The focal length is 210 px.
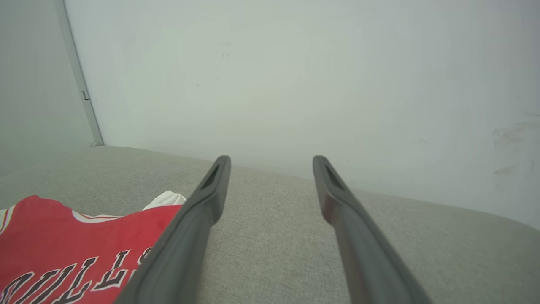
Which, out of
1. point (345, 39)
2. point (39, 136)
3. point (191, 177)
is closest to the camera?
point (191, 177)

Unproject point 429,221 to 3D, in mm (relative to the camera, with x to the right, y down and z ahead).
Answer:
(265, 118, 329)

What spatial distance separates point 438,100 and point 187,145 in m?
0.75

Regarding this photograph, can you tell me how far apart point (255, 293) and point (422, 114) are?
0.53 m

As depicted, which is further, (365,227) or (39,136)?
(39,136)

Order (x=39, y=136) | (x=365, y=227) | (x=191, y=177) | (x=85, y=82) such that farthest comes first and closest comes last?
(x=85, y=82) → (x=39, y=136) → (x=191, y=177) → (x=365, y=227)

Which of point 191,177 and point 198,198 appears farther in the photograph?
point 191,177

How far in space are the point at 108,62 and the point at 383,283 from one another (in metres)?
0.97

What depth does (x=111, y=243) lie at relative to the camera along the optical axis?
0.723 ft

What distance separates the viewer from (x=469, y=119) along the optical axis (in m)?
0.46

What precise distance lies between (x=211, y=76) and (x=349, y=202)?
633mm

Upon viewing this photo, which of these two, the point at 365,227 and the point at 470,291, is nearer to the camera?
the point at 365,227

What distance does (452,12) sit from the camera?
40.8 centimetres

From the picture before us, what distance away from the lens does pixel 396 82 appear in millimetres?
484

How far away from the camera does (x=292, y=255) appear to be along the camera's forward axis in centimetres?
25.2

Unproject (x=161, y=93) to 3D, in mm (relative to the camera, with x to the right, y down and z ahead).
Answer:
(-370, -193, 700)

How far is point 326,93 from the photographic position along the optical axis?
540 mm

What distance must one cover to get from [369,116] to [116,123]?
36.46 inches

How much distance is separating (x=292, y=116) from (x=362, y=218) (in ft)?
1.75

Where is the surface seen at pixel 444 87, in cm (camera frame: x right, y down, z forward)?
(40.3, -14.5, 45.8)

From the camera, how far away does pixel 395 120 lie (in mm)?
513

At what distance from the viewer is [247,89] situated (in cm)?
60.1

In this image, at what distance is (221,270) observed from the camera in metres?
0.23
